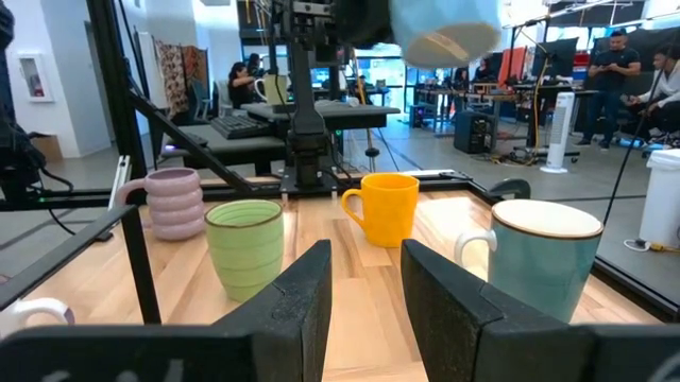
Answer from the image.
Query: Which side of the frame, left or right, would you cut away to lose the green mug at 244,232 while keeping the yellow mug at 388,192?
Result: left
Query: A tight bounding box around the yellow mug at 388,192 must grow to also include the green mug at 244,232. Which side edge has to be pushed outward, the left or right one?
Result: left
